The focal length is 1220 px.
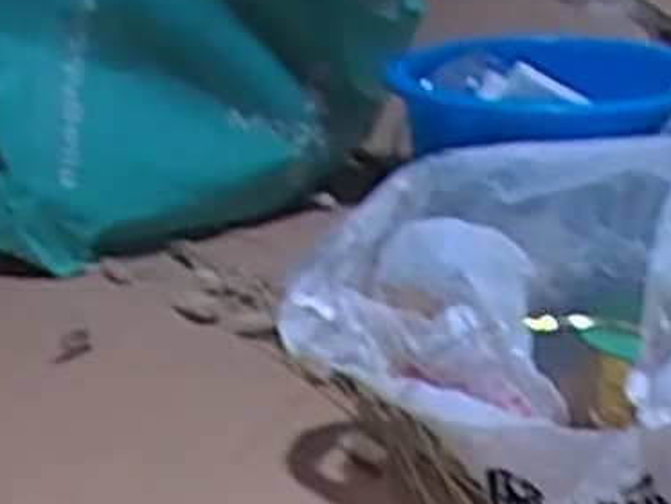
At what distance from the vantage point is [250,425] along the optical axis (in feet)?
2.483

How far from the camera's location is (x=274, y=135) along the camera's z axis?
3.444 feet

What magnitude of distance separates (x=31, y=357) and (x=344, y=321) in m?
0.300

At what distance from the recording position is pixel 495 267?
62.8 centimetres

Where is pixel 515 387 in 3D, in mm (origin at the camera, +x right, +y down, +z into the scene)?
(85, 65, 576)

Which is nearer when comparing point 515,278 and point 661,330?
point 661,330

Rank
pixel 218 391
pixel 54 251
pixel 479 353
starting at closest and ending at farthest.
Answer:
1. pixel 479 353
2. pixel 218 391
3. pixel 54 251

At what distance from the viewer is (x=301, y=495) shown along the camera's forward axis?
2.180 feet

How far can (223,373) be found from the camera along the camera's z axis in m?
0.841

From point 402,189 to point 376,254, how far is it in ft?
0.124

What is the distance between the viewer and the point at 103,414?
78.8cm

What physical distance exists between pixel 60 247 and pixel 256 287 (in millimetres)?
158

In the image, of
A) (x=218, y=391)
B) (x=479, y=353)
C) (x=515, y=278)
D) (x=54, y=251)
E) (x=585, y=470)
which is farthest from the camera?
(x=54, y=251)

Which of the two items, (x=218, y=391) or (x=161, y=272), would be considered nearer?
(x=218, y=391)

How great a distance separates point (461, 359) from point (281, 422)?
0.726 ft

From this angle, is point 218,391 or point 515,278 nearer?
point 515,278

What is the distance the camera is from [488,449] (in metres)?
0.543

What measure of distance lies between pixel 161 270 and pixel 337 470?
1.092 feet

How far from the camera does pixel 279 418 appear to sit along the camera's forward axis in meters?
0.770

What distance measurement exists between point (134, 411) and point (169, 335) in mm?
105

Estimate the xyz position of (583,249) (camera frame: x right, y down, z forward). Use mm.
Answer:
(137, -2, 669)

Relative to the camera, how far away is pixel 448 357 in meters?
0.574

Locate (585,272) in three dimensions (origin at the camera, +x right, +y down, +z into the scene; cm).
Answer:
(14.1, 1.2, 68.2)
